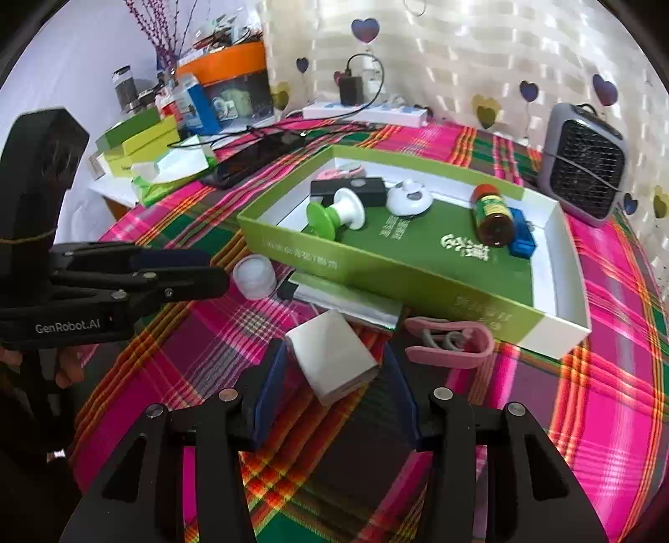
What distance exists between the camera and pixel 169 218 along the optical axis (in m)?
0.260

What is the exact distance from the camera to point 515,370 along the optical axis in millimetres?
114

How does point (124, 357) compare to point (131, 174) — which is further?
point (131, 174)

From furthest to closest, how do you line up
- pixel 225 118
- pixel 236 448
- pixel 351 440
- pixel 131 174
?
1. pixel 225 118
2. pixel 131 174
3. pixel 351 440
4. pixel 236 448

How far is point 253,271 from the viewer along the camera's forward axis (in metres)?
0.160

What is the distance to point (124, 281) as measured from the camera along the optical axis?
0.088m

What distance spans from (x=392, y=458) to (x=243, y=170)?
1.075 ft

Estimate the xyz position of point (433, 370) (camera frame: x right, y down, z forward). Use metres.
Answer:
(0.054, 0.048, 0.124)

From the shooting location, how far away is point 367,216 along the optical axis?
210 millimetres

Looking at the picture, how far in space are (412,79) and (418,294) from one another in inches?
20.12

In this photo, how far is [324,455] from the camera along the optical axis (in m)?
0.101

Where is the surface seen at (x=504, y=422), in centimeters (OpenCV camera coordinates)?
(5.5, 4.6, 6.0)

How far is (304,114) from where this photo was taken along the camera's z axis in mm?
470

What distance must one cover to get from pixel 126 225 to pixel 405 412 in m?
0.395

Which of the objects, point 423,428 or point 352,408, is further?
point 352,408

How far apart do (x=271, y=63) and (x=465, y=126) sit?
0.437m

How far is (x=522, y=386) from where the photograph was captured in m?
0.107

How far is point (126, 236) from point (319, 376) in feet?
1.041

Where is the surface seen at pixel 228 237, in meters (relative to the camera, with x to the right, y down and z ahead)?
(-0.093, -0.038, 0.215)

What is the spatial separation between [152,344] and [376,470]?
0.164m

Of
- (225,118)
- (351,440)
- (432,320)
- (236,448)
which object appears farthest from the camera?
(225,118)

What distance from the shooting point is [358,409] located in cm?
11.6

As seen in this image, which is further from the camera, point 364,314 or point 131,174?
point 131,174
